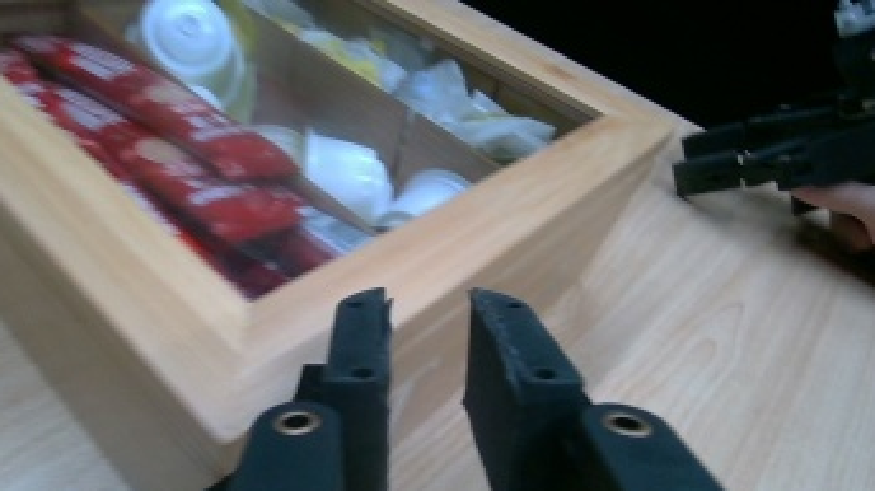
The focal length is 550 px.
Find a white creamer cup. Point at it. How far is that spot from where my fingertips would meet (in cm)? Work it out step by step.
Where the fingertips would meet: at (421, 342), depth ≈ 11.4 cm
White creamer cup: at (436, 184), depth ≈ 21.8 cm
Ahead = object depth − fingertip depth = 21.8 − 11.4 = 10.4 cm
Right of the fingertips ≈ 1.5 cm
Down from the fingertips ≈ -5.5 cm
Straight-line distance = √(ahead² + right² + down²) = √(10.4² + 1.5² + (-5.5)²) = 11.9 cm
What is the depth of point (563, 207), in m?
0.165
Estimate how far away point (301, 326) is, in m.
0.113
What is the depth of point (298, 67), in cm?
25.1
